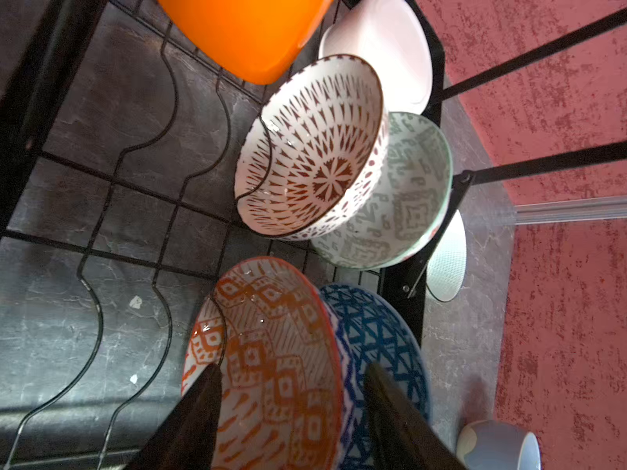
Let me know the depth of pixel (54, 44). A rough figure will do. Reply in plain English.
The camera is 8 centimeters from pixel (54, 44).
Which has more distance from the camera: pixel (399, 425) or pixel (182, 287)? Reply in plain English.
Pixel (182, 287) is the farther one.
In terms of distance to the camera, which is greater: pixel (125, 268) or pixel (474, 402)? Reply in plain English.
The farther one is pixel (474, 402).
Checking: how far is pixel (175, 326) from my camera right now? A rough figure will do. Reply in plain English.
Somewhere near 17 centimeters.
